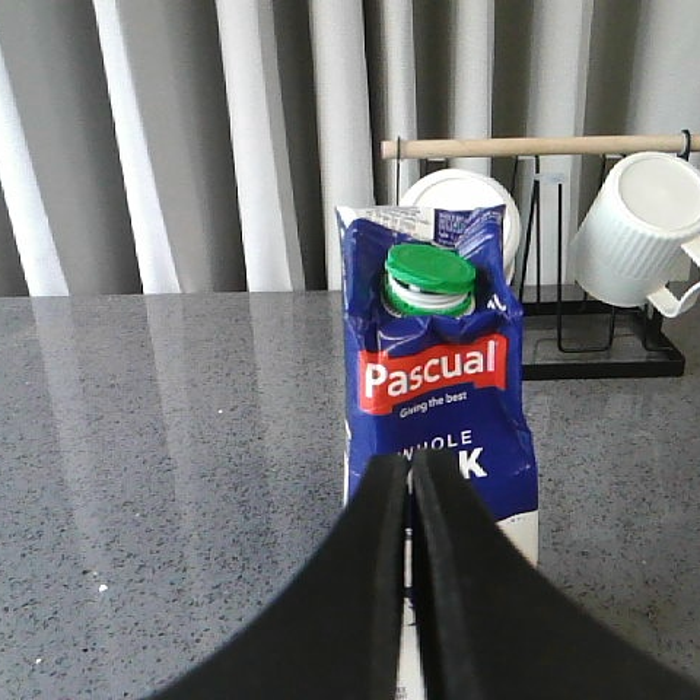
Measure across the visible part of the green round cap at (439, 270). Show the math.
Actual span ≈ 2.9 cm
Edge pixels: (387, 257), (474, 280)
Apparent span = √((474 - 387)² + (280 - 257)²) = 90 px
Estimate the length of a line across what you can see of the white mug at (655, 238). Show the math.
Actual span ≈ 11.5 cm
Edge pixels: (618, 305), (695, 169)
Apparent span = √((695 - 618)² + (305 - 169)²) = 156 px
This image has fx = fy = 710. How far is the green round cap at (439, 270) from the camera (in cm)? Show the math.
Distance = focal length × actual span / apparent span = 710 × 2.9 / 90 = 22.9 cm
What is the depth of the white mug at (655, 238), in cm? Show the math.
Distance = focal length × actual span / apparent span = 710 × 11.5 / 156 = 52.3 cm
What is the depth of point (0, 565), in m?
0.386
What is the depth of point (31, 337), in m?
0.650
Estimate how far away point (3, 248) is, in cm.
75.9
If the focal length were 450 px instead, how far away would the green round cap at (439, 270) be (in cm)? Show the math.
Distance = focal length × actual span / apparent span = 450 × 2.9 / 90 = 14.5 cm
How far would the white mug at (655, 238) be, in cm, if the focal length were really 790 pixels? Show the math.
Distance = focal length × actual span / apparent span = 790 × 11.5 / 156 = 58.2 cm
